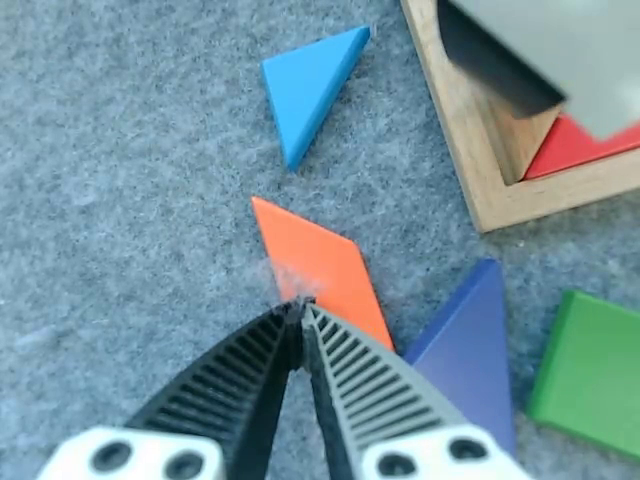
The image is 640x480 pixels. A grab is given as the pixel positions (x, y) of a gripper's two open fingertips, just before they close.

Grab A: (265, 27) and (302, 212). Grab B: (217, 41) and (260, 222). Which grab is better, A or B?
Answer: A

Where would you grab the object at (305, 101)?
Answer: [[240, 56], [367, 122]]

